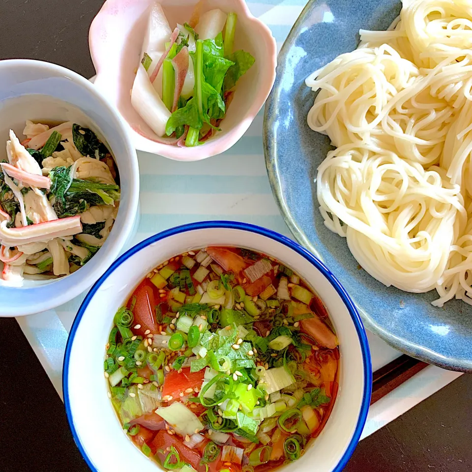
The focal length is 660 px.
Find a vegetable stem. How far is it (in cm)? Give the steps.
Position in the image: (168, 83)
Edges: (168, 58), (169, 110)
Size in the image = sqrt((169 - 168)^2 + (110 - 58)^2) = 52 px
True size ≈ 2.3 cm
Depth = focal length * true size / size in the image = 660 * 2.3 / 52 = 29.2 cm
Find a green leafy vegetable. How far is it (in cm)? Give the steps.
Position in the image: (78, 192)
Edges: (50, 189), (119, 198)
Size in the image = sqrt((119 - 50)^2 + (198 - 189)^2) = 70 px
True size ≈ 2.8 cm
Depth = focal length * true size / size in the image = 660 * 2.8 / 70 = 26.4 cm
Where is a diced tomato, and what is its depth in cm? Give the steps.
Position in the image: (144, 309)
Edges: (141, 282), (144, 335)
Size in the image = sqrt((144 - 141)^2 + (335 - 282)^2) = 53 px
True size ≈ 2.3 cm
Depth = focal length * true size / size in the image = 660 * 2.3 / 53 = 28.6 cm
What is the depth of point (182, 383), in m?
0.286
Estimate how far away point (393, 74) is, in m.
0.303
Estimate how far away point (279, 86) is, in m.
0.289
